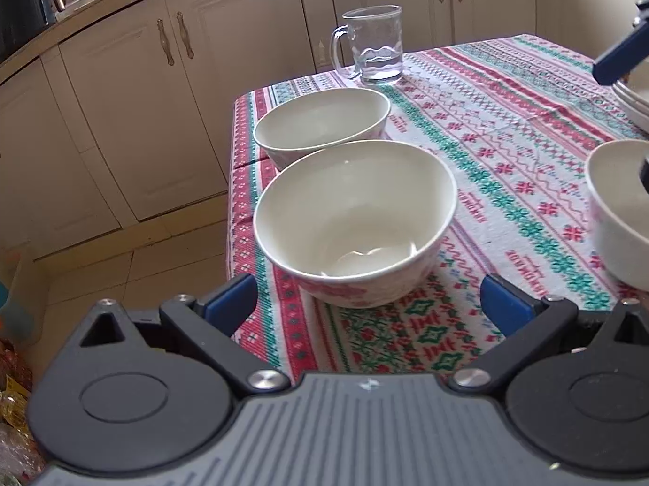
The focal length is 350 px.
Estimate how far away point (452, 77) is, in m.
0.437
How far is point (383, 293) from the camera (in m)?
0.162
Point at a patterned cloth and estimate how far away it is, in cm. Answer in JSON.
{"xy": [514, 112], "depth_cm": 34.4}
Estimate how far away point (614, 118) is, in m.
0.313
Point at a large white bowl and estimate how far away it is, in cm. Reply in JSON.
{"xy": [311, 123], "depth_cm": 31.2}
